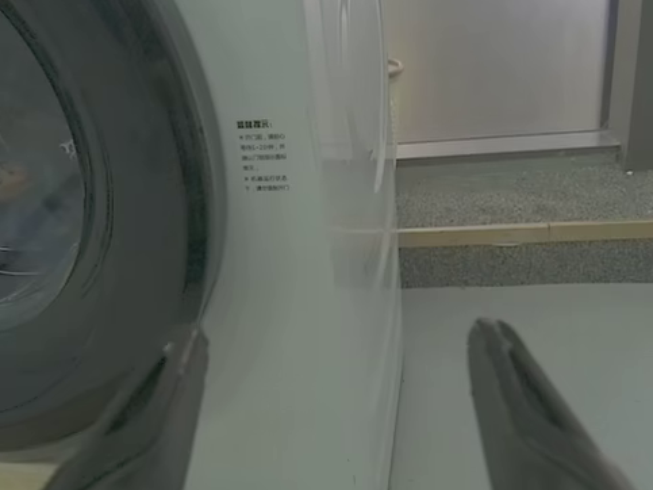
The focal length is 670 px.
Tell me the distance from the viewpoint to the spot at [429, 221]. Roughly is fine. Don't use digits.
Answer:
Forty-four inches
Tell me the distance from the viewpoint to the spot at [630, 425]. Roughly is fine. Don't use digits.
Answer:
Thirty-two inches
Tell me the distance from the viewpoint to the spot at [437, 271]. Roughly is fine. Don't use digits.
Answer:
Forty-five inches
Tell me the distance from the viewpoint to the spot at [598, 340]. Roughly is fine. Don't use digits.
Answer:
Thirty-nine inches
